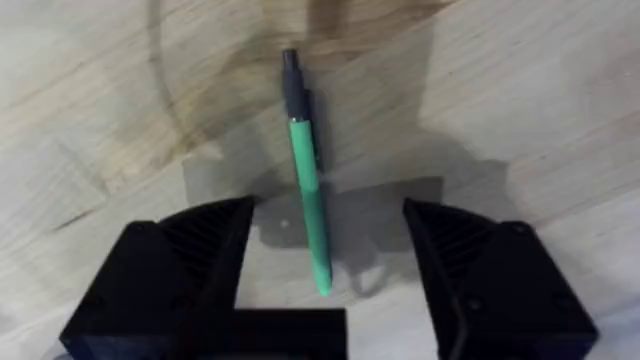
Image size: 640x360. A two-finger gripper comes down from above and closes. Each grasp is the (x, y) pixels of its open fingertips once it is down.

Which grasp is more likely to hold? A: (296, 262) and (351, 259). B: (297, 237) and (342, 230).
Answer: B

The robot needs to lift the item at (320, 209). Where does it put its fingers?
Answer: [[282, 188], [342, 182]]

